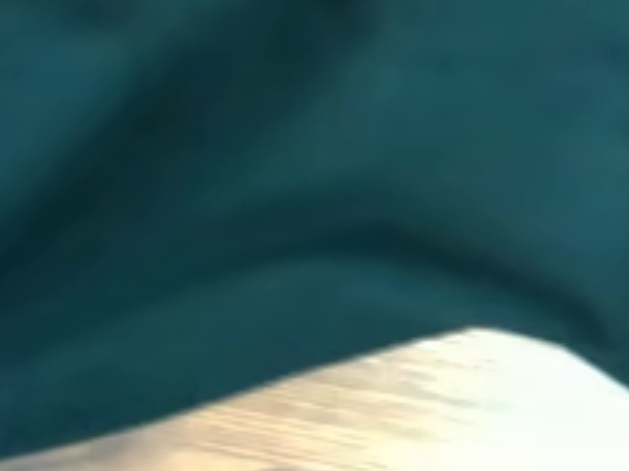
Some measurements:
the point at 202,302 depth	0.41m
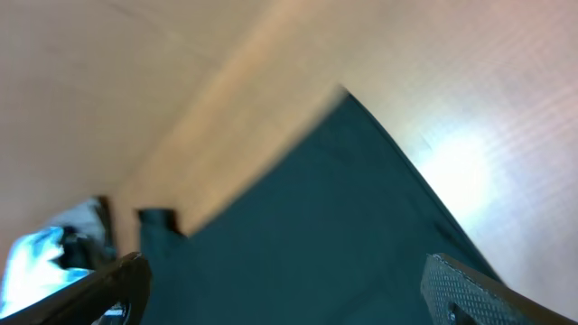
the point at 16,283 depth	0.57m
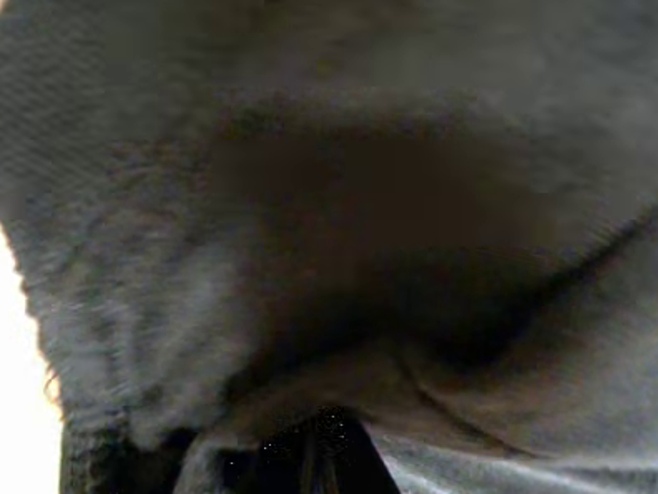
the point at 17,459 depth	0.11m
